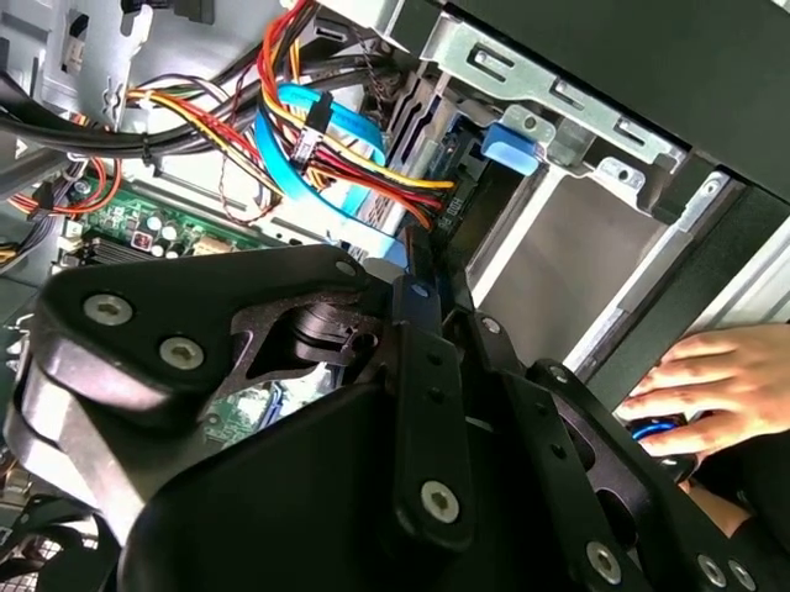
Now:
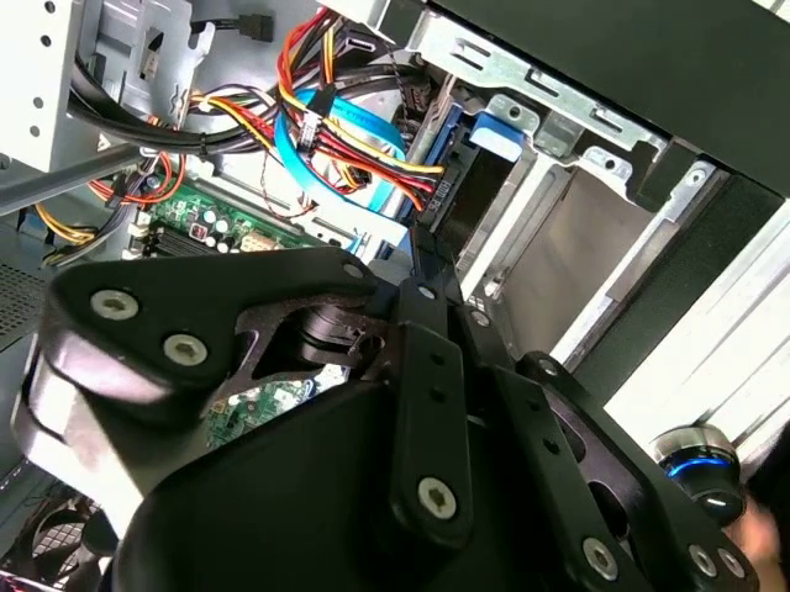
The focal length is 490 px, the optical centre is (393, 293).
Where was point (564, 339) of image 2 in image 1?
[575, 350]
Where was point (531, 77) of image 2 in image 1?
[556, 88]
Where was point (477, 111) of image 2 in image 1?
[488, 122]
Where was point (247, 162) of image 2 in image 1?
[192, 160]
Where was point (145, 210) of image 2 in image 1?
[75, 219]
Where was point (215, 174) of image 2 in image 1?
[156, 175]
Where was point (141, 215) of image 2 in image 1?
[70, 225]
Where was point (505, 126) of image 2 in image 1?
[519, 138]
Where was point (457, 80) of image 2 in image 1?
[450, 80]
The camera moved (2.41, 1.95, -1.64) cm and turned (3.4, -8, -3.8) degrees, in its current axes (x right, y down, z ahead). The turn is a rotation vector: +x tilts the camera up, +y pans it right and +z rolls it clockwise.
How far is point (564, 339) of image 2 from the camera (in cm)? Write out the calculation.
In image 1: (575, 350)
Lens distortion: small
Without the rotation = (575, 350) rotated by (-3.4, 8, 3.8) degrees = (654, 400)
Disparity in x = 654 − 564 = 90 px
Pixels from centre = 654 − 393 = 261 px
Depth = (focal length × move right − pixels from centre × move ahead) / disparity = (490 × 2.41 − 261 × (-1.64)) / 90 = (1180.9 − (-428.04)) / 90 = 1608.94 / 90 = 17.9 cm
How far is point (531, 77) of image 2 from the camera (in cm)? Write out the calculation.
In image 1: (556, 88)
Lens distortion: small
Without the rotation = (556, 88) rotated by (-3.4, 8, 3.8) degrees = (645, 124)
Disparity in x = 645 − 531 = 114 px
Pixels from centre = 645 − 393 = 252 px
Depth = (focal length × move right − pixels from centre × move ahead) / disparity = (490 × 2.41 − 252 × (-1.64)) / 114 = (1180.9 − (-413.28)) / 114 = 1594.18 / 114 = 14.0 cm
